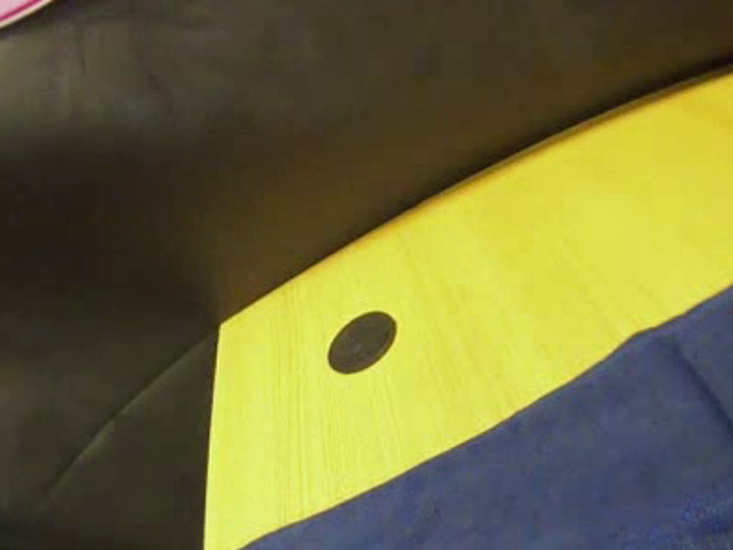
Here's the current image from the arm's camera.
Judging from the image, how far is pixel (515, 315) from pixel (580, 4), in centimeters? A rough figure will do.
Straight line: 31 cm.
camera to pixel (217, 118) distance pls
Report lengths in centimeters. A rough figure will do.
Somewhere near 44 cm.
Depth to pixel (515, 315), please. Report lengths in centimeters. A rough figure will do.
The camera is 37 cm from pixel (515, 315).
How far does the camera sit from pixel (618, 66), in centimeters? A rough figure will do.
Somewhere near 47 cm.
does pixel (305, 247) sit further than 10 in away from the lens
yes
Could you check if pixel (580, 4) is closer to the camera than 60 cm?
yes
